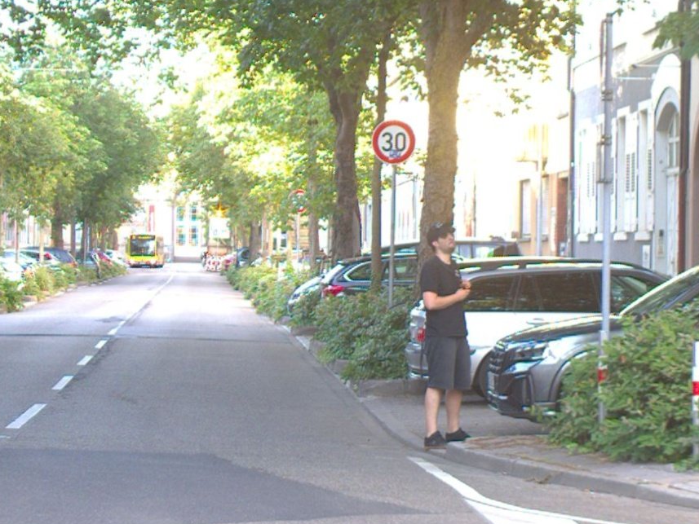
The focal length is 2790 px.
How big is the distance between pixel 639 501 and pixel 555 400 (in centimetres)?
399

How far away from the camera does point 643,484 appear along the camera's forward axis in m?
19.3

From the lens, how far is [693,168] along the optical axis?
169 ft

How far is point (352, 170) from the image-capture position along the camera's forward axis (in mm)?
60826

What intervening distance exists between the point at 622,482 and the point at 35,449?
4922 mm

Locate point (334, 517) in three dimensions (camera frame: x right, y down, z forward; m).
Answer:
(-0.09, 1.53, 16.85)

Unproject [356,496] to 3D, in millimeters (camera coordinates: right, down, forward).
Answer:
(43, 1535, 18387)

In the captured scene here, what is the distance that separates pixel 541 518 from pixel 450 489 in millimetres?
1950

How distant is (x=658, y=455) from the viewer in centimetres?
1997

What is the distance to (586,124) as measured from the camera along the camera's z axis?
6466cm

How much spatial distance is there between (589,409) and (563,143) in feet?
151

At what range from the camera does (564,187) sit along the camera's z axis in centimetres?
6633

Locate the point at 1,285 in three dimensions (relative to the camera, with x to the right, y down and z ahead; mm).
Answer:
(-8706, 588, 69544)

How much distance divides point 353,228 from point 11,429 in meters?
37.1

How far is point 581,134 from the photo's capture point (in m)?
66.1

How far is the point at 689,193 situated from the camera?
5152cm

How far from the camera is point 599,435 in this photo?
21336mm
